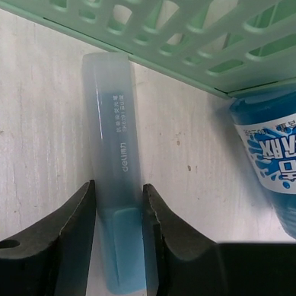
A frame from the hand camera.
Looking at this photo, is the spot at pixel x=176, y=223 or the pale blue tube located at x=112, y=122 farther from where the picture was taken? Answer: Farther: the pale blue tube located at x=112, y=122
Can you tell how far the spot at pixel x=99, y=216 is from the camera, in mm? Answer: Estimated at 141 mm.
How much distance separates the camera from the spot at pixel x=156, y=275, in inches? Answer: Maybe 2.9 in.
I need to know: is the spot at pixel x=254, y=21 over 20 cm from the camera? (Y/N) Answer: N
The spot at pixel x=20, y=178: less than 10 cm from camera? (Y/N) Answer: N
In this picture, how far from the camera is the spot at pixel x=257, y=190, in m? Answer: Approximately 0.175 m.
